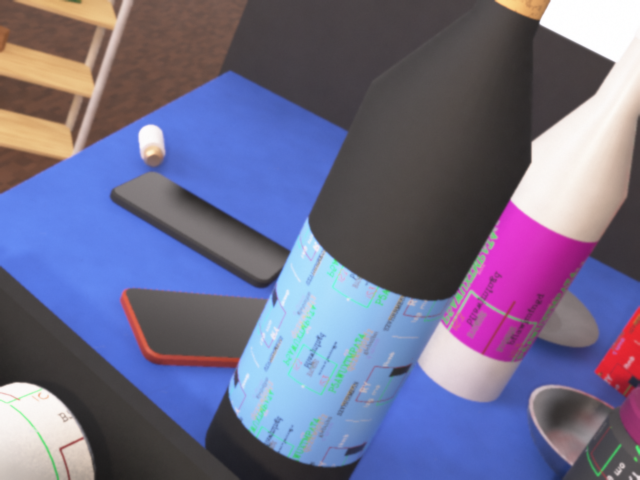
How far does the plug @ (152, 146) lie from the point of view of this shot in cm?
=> 81.8 cm
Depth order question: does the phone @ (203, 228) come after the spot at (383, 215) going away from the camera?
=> yes
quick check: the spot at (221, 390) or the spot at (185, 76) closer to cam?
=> the spot at (221, 390)
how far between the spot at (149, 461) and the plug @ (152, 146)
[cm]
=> 42.8 cm
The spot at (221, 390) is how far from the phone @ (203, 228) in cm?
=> 18.8 cm
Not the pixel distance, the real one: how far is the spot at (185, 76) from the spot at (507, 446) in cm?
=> 230.0 cm
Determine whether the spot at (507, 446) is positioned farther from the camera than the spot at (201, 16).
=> no
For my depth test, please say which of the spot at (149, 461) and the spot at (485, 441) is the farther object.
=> the spot at (485, 441)
